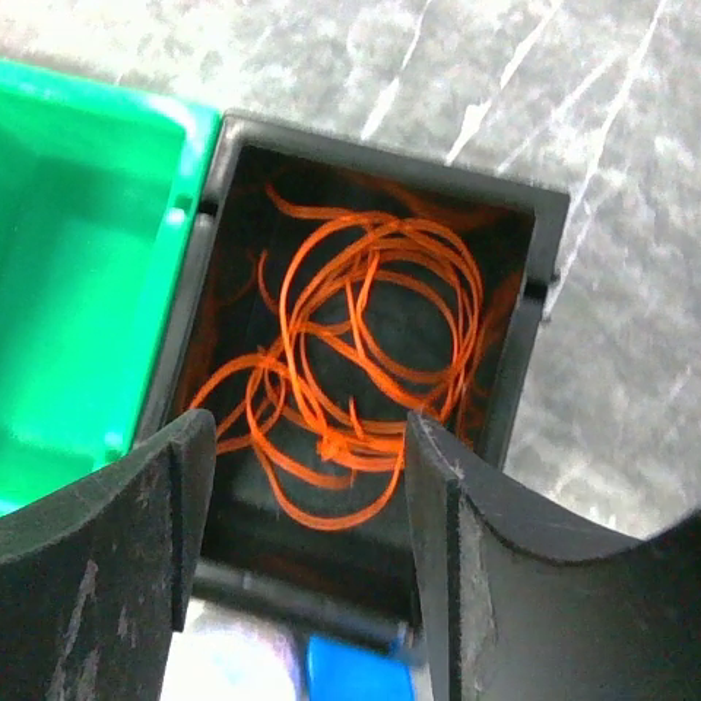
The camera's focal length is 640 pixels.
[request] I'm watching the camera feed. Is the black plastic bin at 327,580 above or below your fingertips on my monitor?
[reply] In the picture, the black plastic bin at 327,580 is below the fingertips.
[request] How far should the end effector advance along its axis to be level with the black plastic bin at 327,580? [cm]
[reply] About 1.1 centimetres along the axis.
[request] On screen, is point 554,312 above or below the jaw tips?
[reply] Point 554,312 appears above the jaw tips in the image.
